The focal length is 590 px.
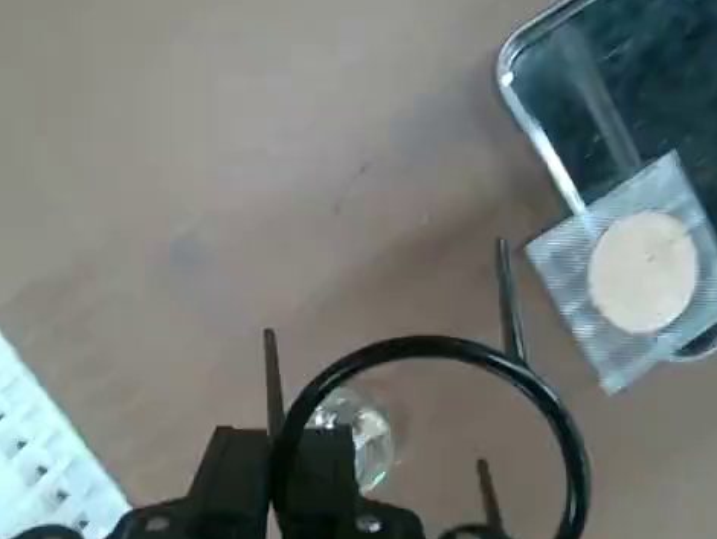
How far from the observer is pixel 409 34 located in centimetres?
40.3

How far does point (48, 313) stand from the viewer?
460 mm

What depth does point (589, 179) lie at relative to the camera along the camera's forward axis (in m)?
0.42

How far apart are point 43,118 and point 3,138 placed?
36 mm

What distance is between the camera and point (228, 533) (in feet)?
0.34

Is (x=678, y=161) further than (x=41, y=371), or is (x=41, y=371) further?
(x=41, y=371)

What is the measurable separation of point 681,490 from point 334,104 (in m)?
0.40

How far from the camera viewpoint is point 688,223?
0.42m

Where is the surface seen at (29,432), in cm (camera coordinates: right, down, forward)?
(-27.8, 13.8, 47.9)

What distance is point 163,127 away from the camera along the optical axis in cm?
42.2

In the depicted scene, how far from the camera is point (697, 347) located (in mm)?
436

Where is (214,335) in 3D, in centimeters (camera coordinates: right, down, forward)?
(-11.4, 5.2, 45.9)

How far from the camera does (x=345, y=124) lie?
419mm

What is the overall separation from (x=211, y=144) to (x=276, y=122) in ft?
0.17

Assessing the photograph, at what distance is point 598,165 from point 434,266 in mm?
133

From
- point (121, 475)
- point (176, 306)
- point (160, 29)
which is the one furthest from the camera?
point (121, 475)

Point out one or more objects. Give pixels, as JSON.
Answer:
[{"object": "thin black wire tripod", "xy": [440, 342]}, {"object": "small clear glass burner", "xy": [372, 451]}]
